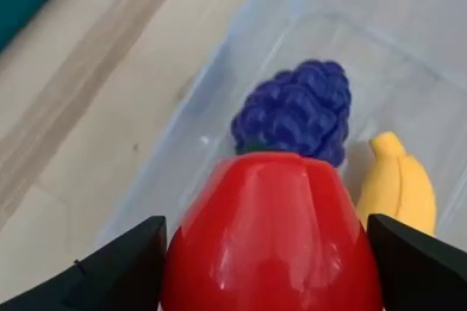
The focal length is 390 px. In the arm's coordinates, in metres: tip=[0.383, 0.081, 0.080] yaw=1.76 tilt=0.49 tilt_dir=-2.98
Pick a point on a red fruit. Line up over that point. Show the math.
Red fruit: at (269, 261)
Spot straight below the gripper: (267, 230)
Error right in the picture ≈ -0.003 m
Error up in the picture ≈ -0.005 m
Picture right, in the arm's axes = (cos(yaw), sin(yaw)) = (cos(1.76), sin(1.76)) = (-0.188, 0.982)
Picture up, in the arm's axes = (-sin(yaw), cos(yaw)) = (-0.982, -0.188)
Move = error right × picture right + error up × picture up = -0.003 × (-0.188, 0.982) + (-0.005) × (-0.982, -0.188) = (0.005, -0.002) m
New position = tip + move = (0.383, 0.081) + (0.005, -0.002) = (0.388, 0.079) m
Distance to move = √(0.005² + (-0.002)²) = 0.005 m
Lined up already (within 0.02 m)? 0.005 < 0.02, so yes
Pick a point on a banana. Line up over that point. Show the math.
Banana: at (396, 193)
Spot straight below the gripper: (267, 230)
Error right in the picture ≈ 0.060 m
Error up in the picture ≈ 0.014 m
Picture right, in the arm's axes = (cos(yaw), sin(yaw)) = (cos(1.76), sin(1.76)) = (-0.188, 0.982)
Picture up, in the arm's axes = (-sin(yaw), cos(yaw)) = (-0.982, -0.188)
Move = error right × picture right + error up × picture up = 0.060 × (-0.188, 0.982) + 0.014 × (-0.982, -0.188) = (-0.025, 0.056) m
New position = tip + move = (0.383, 0.081) + (-0.025, 0.056) = (0.358, 0.137) m
Distance to move = √((-0.025)² + 0.056²) = 0.061 m
Lined up already (within 0.02 m)? 0.061 ≥ 0.02, so no
